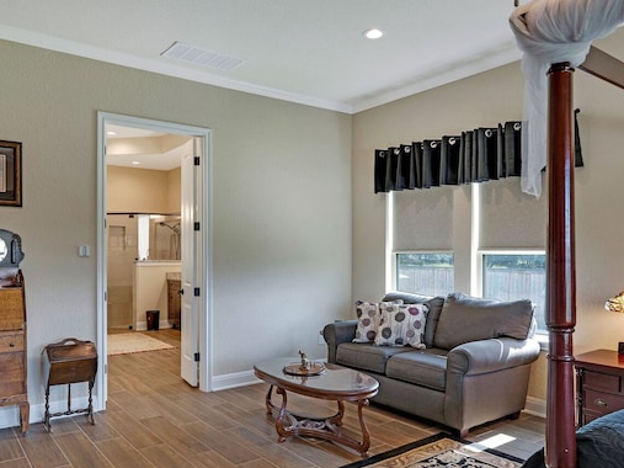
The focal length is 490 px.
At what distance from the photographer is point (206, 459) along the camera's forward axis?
3080 millimetres

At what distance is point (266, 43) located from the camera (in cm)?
403

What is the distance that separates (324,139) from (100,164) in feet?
8.10

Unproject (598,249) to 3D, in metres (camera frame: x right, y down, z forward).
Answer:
(2.12, 0.12, 3.69)

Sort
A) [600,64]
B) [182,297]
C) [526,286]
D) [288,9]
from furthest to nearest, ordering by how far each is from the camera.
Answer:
[182,297]
[526,286]
[288,9]
[600,64]

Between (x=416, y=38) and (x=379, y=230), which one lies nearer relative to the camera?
(x=416, y=38)

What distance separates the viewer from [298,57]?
433cm

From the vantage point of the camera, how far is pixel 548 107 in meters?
1.71

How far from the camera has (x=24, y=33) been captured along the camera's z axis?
3.76m

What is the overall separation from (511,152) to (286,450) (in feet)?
9.62

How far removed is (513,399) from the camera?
150 inches

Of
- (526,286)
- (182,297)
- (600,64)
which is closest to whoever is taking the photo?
(600,64)

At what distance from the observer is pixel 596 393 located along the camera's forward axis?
3119 millimetres

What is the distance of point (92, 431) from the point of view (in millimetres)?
3539

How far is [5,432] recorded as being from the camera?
11.4ft

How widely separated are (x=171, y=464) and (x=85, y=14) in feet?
10.3

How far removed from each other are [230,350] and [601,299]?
321cm

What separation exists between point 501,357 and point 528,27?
8.43 ft

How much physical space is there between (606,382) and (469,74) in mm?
2865

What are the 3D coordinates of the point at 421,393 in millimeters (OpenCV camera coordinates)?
(829, 1210, 3695)

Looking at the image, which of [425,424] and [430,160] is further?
[430,160]

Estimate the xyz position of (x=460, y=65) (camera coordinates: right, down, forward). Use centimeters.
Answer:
(135, -153, 459)

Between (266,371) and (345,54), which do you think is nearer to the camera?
(266,371)
